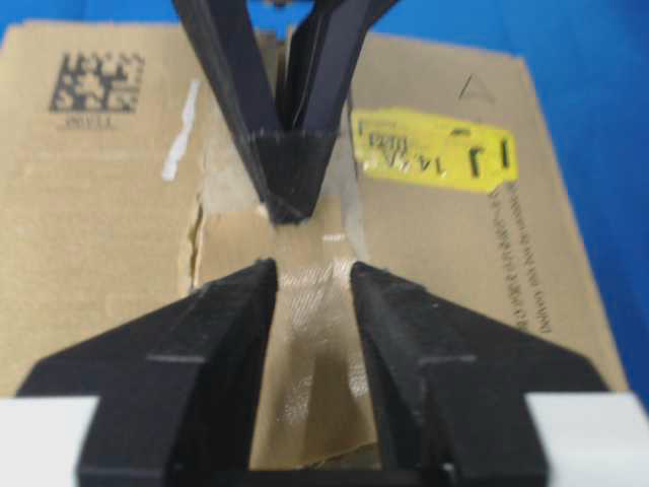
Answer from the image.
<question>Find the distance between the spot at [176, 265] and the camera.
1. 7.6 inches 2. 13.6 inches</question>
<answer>1.</answer>
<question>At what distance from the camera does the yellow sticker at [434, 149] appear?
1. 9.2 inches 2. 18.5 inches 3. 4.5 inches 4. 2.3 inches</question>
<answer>1.</answer>
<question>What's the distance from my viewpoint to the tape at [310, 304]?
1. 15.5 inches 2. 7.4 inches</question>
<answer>2.</answer>
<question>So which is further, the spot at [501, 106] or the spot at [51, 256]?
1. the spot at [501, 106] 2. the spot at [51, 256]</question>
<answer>1.</answer>
